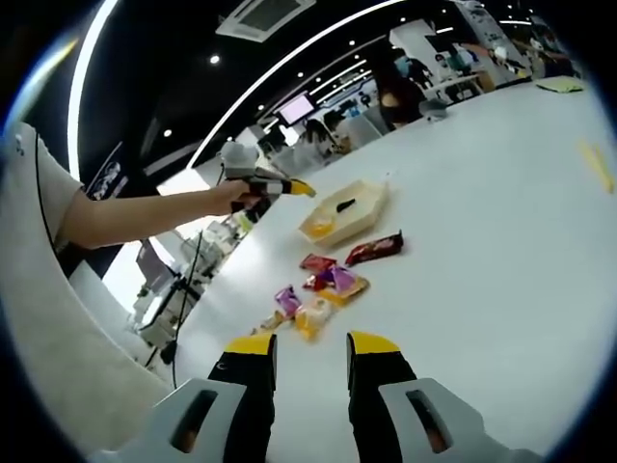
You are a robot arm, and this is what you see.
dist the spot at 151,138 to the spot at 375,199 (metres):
4.01
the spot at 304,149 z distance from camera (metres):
1.88
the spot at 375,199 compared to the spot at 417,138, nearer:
spot at 375,199
